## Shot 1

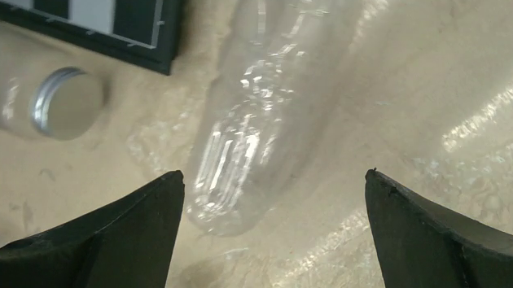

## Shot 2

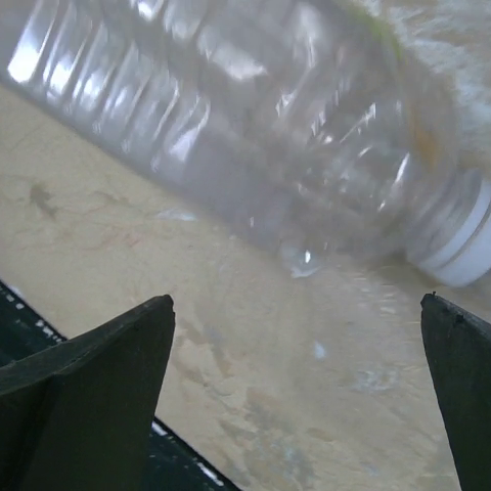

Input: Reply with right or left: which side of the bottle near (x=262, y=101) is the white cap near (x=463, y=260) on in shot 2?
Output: right
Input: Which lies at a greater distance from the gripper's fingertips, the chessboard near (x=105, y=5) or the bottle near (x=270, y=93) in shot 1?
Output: the chessboard
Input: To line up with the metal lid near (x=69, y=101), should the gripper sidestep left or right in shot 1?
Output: left
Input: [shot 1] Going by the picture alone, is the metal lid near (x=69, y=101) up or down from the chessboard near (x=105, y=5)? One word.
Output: down
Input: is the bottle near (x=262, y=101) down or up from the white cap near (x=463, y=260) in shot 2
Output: up
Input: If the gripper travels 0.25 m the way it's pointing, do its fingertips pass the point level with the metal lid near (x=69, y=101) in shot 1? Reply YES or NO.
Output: YES
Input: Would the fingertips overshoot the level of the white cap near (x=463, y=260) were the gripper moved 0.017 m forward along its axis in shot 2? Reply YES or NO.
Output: NO
